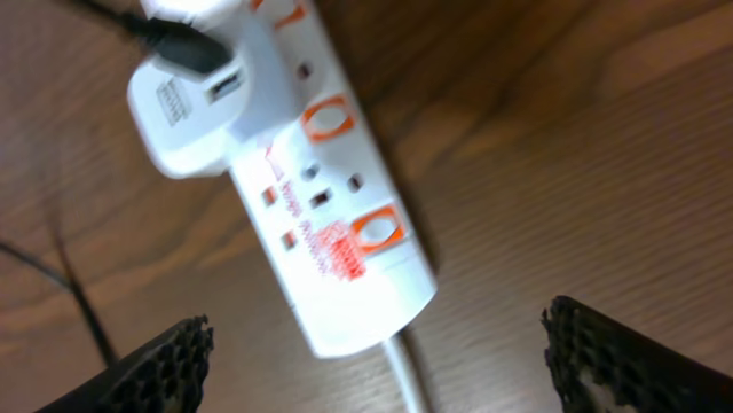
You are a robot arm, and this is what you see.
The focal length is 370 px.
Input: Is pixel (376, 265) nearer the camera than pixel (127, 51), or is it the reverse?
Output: pixel (376, 265)
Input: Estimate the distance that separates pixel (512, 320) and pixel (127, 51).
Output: 25.1 centimetres
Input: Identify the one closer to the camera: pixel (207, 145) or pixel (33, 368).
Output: pixel (207, 145)
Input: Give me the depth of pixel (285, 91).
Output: 13.8 centimetres
